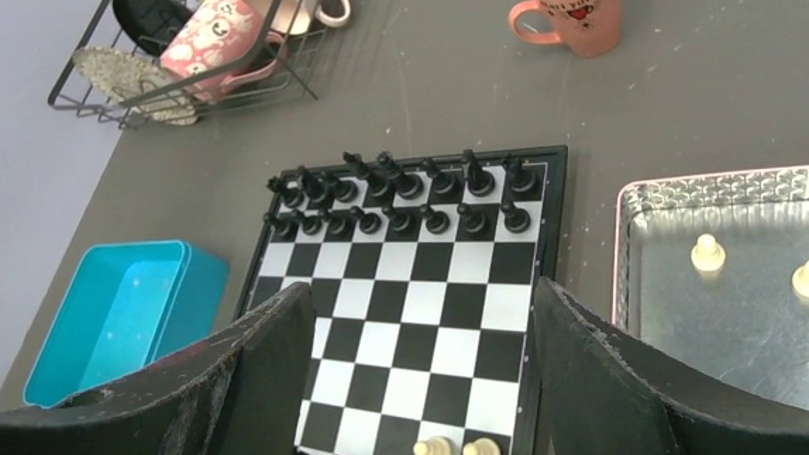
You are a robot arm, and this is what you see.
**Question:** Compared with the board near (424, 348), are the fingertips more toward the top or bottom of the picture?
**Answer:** Top

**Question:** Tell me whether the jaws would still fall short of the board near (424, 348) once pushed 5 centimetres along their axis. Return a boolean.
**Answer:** True

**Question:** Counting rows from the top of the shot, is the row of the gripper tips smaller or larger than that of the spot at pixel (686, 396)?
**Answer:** Smaller

